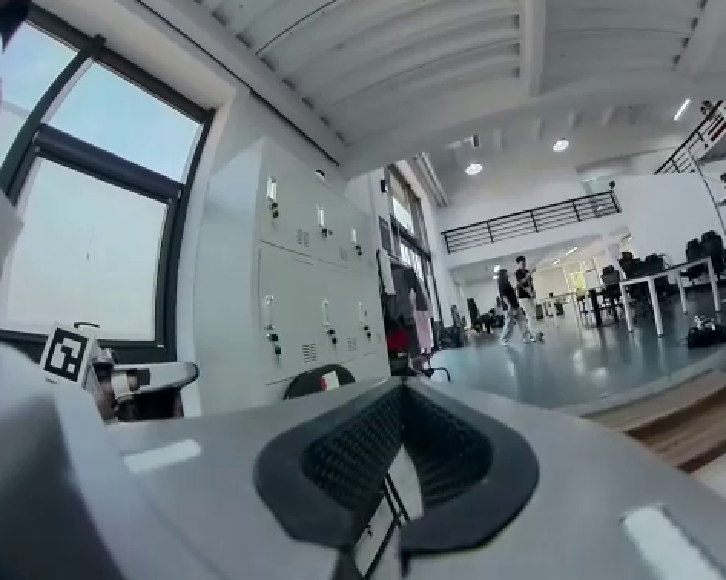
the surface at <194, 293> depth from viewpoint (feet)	2.9
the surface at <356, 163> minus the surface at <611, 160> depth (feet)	-3.3
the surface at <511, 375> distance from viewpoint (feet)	7.1
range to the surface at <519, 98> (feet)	4.0
